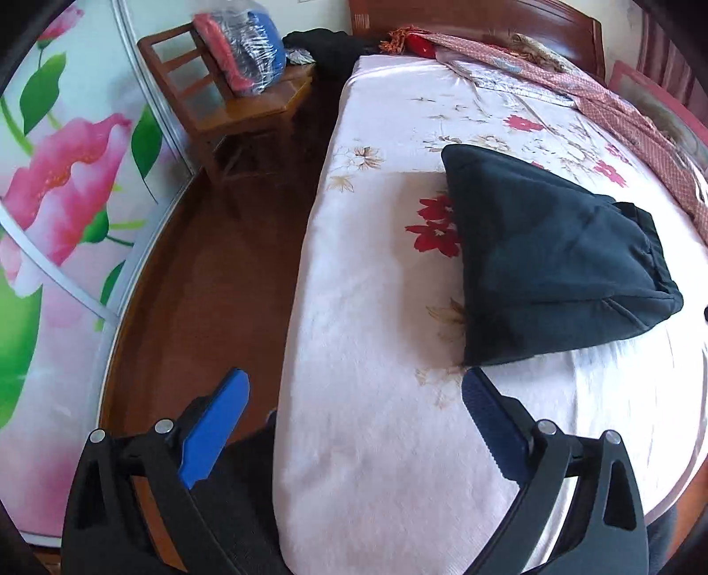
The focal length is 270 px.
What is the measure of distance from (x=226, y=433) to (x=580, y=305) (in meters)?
0.244

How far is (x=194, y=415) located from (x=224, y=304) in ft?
2.890

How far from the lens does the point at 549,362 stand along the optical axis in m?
0.189

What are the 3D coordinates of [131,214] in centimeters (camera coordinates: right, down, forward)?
(-85.8, -32.1, 74.8)

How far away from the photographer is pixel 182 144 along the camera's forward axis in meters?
0.965

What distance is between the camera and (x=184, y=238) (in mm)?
1054

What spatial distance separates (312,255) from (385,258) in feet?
0.239

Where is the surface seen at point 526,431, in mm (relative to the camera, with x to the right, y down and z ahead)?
(54, 42, 65)

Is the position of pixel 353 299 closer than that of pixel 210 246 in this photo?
Yes

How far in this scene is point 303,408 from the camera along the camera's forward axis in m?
0.194

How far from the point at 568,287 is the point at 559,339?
0.134ft

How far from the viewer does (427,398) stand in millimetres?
190

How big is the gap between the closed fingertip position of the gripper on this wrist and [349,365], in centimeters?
8.0

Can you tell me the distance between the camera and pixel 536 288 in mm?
171

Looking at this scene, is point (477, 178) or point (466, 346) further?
point (477, 178)

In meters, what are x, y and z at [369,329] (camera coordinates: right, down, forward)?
(0.013, 0.026, 0.223)

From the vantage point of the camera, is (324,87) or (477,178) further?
(324,87)

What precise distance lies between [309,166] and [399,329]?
84.3cm

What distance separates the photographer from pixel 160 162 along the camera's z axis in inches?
33.78

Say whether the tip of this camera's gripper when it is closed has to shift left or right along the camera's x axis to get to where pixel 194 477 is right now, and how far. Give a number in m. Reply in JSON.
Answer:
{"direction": "left", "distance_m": 0.050}

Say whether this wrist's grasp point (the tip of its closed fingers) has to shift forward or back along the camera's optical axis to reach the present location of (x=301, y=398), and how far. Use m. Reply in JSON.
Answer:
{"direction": "forward", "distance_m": 0.067}

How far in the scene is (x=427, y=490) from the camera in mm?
155

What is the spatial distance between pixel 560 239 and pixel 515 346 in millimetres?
105

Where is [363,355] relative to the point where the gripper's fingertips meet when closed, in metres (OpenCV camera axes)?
(0.008, 0.011, 0.081)

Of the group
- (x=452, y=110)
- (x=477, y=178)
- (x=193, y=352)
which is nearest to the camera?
(x=477, y=178)

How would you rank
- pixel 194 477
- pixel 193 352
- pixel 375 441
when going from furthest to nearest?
pixel 193 352, pixel 375 441, pixel 194 477

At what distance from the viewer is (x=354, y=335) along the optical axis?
0.726 feet
